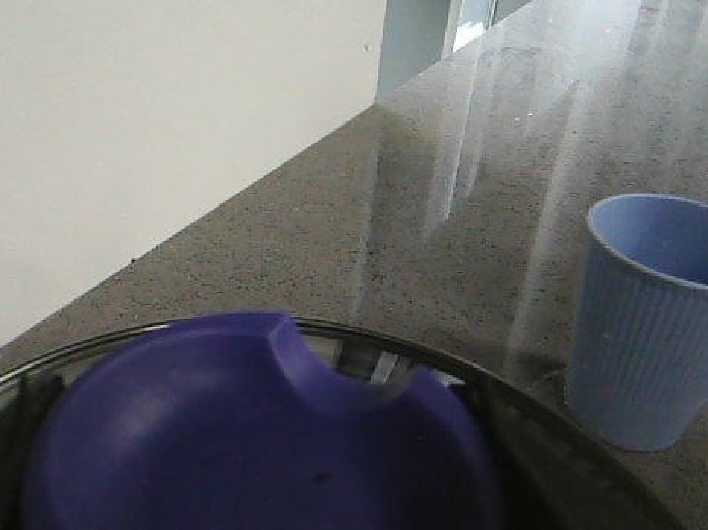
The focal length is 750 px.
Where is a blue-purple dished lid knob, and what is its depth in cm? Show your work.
Pixel: (218, 474)
Edges: (31, 463), (489, 463)
Span in the image = 489 − 31 = 458 px
Real span ≈ 5.1 cm
Depth = focal length × real span / span in the image = 750 × 5.1 / 458 = 8.4 cm
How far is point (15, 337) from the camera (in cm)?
41.3
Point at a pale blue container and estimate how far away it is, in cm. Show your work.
Pixel: (660, 330)
Edges: (645, 449), (677, 198)
Span in the image = √((677 − 645)² + (449 − 198)²) = 253 px
Real span ≈ 12.3 cm
Depth = focal length × real span / span in the image = 750 × 12.3 / 253 = 36.5 cm
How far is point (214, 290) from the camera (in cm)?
45.9
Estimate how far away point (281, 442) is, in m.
0.09
